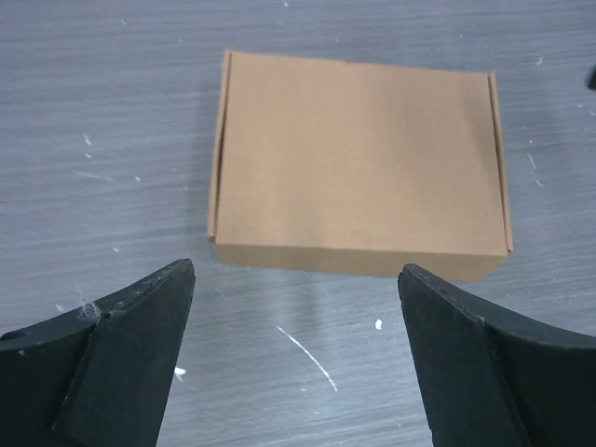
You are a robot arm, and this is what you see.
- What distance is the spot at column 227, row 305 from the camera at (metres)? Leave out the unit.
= 0.341
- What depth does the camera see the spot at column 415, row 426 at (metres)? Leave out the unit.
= 0.331
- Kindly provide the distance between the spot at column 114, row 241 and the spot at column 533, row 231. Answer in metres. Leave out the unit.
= 0.429
